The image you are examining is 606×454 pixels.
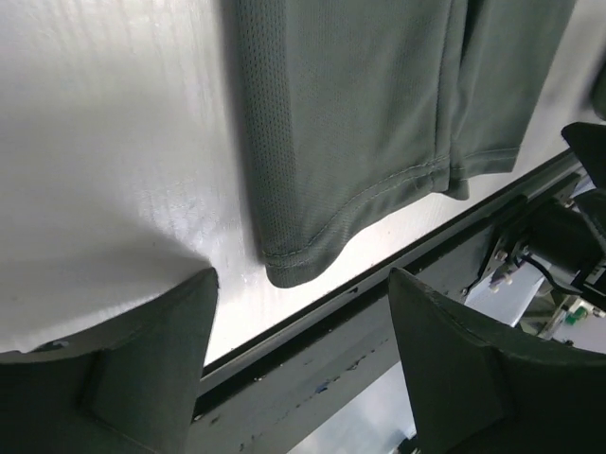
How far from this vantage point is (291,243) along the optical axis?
155 millimetres

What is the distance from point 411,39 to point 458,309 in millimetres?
105

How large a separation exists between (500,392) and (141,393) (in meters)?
0.073

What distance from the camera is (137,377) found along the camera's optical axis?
0.081 meters

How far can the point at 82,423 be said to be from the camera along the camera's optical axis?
0.209ft

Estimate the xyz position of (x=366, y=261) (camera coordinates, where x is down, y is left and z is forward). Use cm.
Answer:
(1.7, -4.1, 23.4)

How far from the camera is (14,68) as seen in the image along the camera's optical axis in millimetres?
81

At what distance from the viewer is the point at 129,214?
4.55 inches

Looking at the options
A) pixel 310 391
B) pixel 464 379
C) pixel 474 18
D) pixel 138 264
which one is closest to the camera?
pixel 464 379

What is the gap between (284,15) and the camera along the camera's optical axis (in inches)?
4.17

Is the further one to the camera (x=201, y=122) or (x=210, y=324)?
(x=210, y=324)

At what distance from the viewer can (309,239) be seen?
164 millimetres

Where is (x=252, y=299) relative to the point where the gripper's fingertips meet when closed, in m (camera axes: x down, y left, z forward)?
(0.014, 0.022, 0.030)

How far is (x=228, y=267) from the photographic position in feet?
0.513

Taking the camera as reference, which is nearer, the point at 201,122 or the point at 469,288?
the point at 201,122

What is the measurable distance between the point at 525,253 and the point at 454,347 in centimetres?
40.4

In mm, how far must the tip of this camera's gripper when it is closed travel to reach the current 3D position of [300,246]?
16

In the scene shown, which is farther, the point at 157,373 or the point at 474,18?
the point at 474,18

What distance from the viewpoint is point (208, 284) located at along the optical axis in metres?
0.137

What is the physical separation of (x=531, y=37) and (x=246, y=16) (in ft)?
0.568

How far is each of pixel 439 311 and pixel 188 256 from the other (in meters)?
0.090

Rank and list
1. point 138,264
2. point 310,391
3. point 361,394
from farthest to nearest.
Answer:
point 361,394 → point 310,391 → point 138,264

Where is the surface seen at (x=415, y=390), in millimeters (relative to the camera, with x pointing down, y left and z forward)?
(48, -35, 114)

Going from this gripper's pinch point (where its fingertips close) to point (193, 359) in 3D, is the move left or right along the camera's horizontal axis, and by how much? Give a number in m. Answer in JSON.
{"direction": "left", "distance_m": 0.033}

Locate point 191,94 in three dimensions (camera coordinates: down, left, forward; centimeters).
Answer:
(-4.1, 3.2, 10.8)

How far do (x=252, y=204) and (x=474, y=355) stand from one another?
96 mm

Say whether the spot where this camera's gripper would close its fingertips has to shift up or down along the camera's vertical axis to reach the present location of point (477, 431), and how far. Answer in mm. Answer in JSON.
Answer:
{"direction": "down", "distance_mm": 22}
